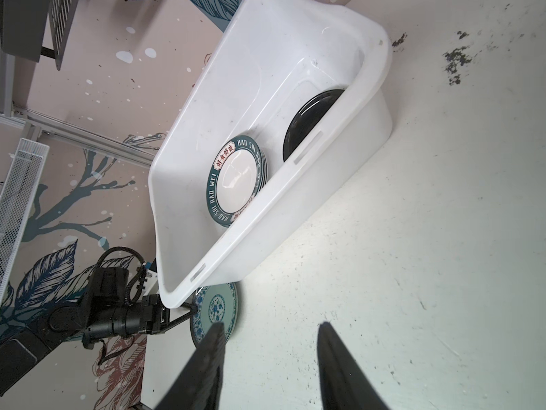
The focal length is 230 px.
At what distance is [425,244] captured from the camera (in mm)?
268

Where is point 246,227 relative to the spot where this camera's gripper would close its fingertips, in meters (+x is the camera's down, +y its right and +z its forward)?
(-0.026, -0.027, 0.164)

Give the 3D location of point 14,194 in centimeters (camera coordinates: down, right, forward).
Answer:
(-2.4, -63.2, 55.5)

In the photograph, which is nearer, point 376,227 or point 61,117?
point 376,227

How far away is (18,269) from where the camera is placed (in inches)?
22.32

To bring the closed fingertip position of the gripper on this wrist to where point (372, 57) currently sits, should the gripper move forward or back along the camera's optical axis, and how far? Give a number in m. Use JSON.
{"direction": "forward", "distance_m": 0.098}

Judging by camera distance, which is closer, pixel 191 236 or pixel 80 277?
pixel 191 236

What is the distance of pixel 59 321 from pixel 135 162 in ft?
1.83

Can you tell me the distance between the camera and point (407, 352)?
261 mm

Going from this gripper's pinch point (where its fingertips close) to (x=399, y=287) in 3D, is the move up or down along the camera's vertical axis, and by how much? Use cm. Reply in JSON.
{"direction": "down", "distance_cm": 4.2}

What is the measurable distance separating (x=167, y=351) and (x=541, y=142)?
758mm

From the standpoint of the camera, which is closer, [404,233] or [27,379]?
[404,233]

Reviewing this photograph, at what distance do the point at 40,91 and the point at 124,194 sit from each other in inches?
12.85

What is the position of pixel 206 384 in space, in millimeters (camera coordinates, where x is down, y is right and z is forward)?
(51, -20, 71)

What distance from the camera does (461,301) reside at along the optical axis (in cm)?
23.8

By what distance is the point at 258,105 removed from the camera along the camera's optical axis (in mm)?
490

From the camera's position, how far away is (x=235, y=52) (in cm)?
40.8

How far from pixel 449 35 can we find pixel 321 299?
36.9 centimetres

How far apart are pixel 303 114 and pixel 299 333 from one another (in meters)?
0.33

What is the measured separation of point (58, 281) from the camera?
2.019 ft

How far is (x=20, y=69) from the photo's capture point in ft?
1.66

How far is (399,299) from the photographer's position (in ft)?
0.90

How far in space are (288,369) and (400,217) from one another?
0.27 m

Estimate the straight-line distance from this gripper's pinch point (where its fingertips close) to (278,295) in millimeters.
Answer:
311

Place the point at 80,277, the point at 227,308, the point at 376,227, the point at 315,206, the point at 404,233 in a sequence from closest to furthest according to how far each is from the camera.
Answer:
the point at 404,233, the point at 376,227, the point at 315,206, the point at 227,308, the point at 80,277

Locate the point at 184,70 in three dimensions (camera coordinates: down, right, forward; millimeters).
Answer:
(-306, -214, 552)

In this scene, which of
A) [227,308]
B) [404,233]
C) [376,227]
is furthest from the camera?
[227,308]
